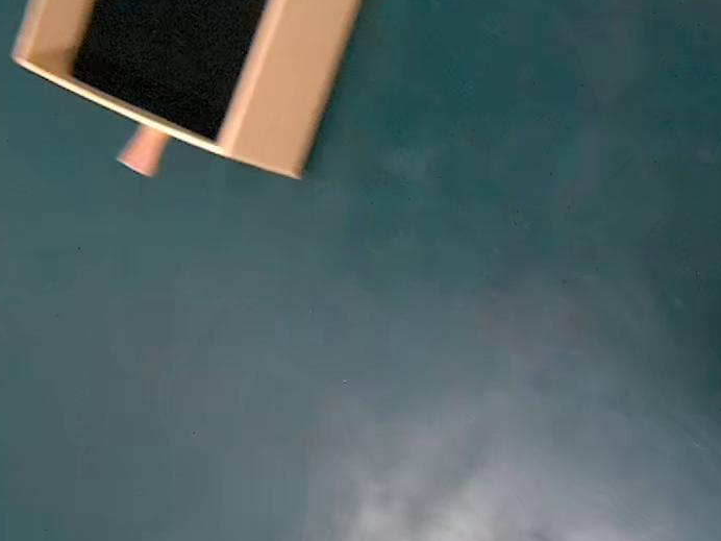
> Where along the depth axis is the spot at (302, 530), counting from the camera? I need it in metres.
Roughly 0.219 metres from the viewpoint.
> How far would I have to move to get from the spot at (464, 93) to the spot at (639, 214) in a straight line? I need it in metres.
Somewhere around 0.062 metres.
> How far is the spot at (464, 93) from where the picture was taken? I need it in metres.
0.204 metres or so.
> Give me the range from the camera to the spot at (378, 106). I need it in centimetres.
I'd estimate 21.8 centimetres.
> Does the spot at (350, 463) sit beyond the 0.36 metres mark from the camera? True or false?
false
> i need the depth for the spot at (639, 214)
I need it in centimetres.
About 17.6 centimetres from the camera.
